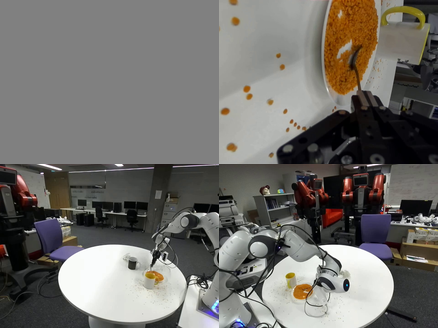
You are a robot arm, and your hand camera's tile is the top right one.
**Looking at this photo, what's the depth of the shallow white container at (x=323, y=52) in inches? Answer in JSON.**
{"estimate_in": 5.9}

**Estimate depth: the spot at pixel (x=315, y=20). (Unit: inches) Answer in JSON.**
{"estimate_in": 5.8}

**Between the spot at pixel (x=289, y=132) and the shallow white container at (x=323, y=52), what's the distance in inches? Answer in JSON.**
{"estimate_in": 3.4}

**Under 1.6 in from the camera, the spot at pixel (x=223, y=18)? Answer in JSON.**
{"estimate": false}

**Depth reading at the spot at pixel (x=400, y=102) in inches? Answer in JSON.**
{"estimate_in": 84.1}

